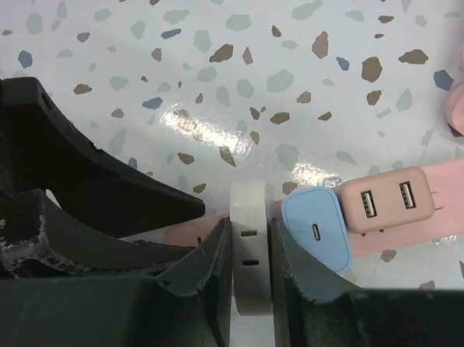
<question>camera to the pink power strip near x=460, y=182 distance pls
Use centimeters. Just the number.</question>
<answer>18.0</answer>
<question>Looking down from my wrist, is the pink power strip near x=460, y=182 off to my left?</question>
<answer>no</answer>
